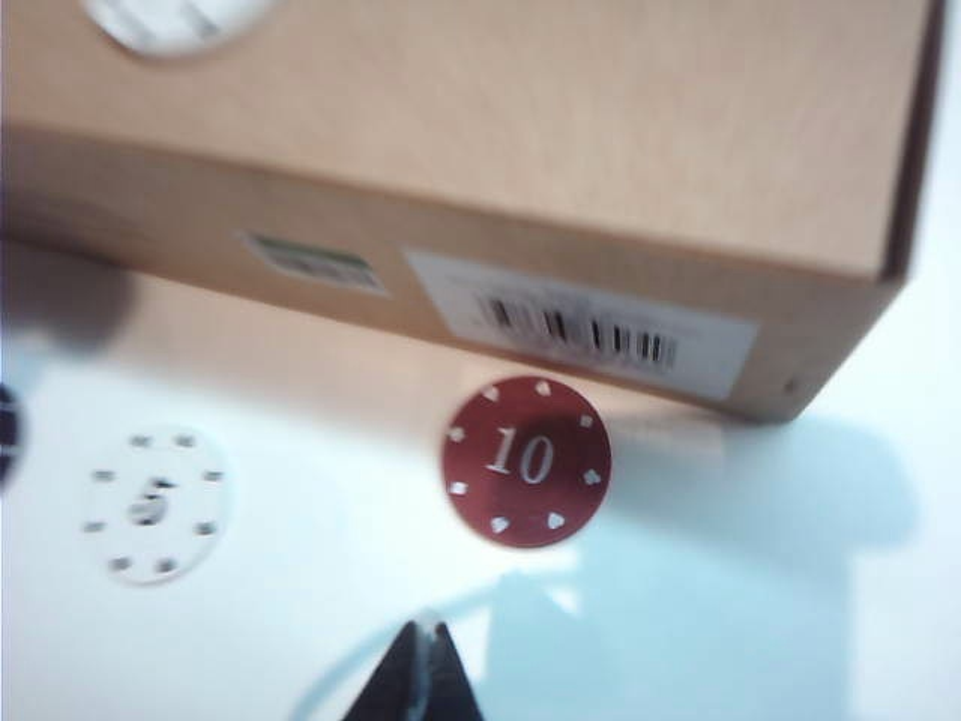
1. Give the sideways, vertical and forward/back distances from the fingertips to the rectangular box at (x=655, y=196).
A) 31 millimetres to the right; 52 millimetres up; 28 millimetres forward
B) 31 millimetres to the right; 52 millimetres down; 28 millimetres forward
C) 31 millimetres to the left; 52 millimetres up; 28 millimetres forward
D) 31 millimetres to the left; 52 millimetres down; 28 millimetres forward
A) 31 millimetres to the right; 52 millimetres up; 28 millimetres forward
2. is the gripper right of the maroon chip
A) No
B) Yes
A) No
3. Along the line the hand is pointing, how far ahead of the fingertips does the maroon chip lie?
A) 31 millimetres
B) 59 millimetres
B) 59 millimetres
